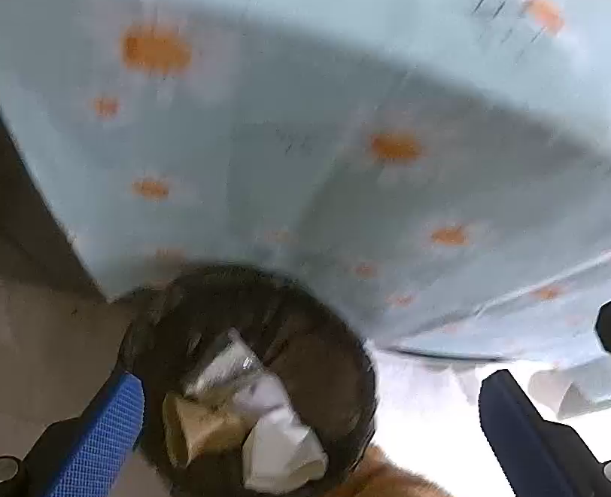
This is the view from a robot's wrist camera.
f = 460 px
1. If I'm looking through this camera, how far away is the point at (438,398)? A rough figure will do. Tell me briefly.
Roughly 1.05 meters from the viewpoint.
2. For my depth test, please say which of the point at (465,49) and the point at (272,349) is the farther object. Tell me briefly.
The point at (272,349) is the more distant one.
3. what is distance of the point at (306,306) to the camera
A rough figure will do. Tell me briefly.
I'd say 0.48 meters.
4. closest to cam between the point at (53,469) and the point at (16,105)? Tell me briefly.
The point at (53,469) sits closer.
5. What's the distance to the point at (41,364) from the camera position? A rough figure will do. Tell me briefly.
0.81 meters.
